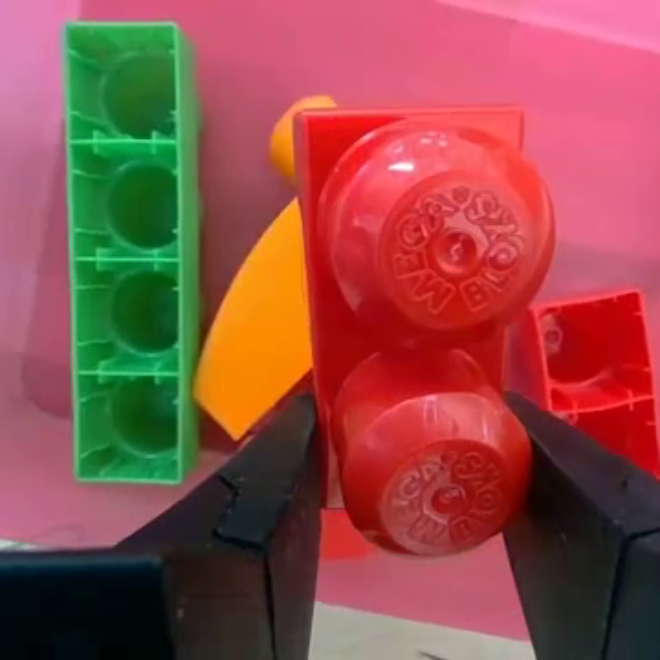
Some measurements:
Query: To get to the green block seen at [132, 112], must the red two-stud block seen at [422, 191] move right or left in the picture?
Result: Left.
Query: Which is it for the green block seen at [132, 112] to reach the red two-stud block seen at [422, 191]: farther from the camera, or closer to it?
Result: Closer.
